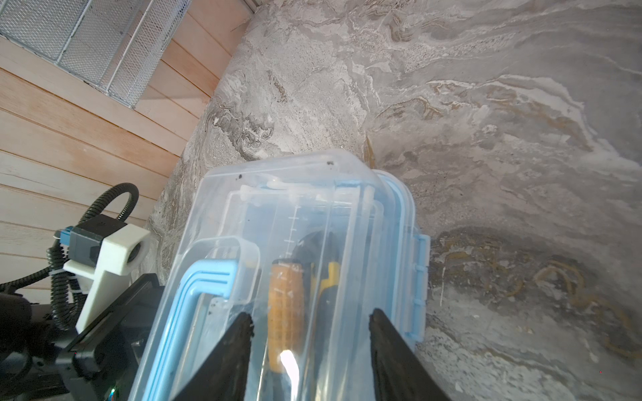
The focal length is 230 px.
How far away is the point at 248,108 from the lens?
439 mm

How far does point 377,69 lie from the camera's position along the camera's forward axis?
0.892 ft

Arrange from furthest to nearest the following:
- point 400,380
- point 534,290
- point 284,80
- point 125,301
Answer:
point 284,80
point 125,301
point 534,290
point 400,380

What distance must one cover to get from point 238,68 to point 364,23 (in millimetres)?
332

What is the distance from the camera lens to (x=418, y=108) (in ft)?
0.733

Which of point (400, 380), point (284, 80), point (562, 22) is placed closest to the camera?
point (400, 380)

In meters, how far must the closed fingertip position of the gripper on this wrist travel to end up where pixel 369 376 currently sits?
0.049

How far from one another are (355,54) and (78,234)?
0.350 metres

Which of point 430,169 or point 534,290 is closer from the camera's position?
point 534,290

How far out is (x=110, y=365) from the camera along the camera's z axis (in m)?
0.188

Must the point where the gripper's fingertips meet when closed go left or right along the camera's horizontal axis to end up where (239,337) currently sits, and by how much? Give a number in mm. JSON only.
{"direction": "left", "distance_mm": 22}

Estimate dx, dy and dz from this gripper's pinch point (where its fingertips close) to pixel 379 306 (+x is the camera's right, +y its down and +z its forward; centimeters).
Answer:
(3.8, 0.2, 1.9)

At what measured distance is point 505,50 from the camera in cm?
19.1

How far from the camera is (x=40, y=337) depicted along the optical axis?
0.197m

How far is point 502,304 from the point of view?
143 millimetres

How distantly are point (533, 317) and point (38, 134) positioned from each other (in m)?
0.798

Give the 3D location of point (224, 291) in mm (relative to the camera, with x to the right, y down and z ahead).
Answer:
(-52, 57, 145)

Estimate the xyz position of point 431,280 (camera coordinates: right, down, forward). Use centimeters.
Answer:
(9.6, 5.9, 17.0)

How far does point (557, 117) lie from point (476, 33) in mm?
108

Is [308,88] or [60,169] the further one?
[60,169]

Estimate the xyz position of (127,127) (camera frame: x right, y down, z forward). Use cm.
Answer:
(-44.4, -16.4, 56.0)

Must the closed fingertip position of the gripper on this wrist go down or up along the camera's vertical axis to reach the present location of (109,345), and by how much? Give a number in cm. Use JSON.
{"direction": "down", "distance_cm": 6.5}

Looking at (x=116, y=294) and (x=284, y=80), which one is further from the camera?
(x=284, y=80)

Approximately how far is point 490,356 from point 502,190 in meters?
0.104

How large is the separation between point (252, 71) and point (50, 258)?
1.410 ft

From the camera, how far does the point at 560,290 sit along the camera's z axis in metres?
0.131

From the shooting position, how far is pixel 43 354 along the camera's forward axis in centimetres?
19.4
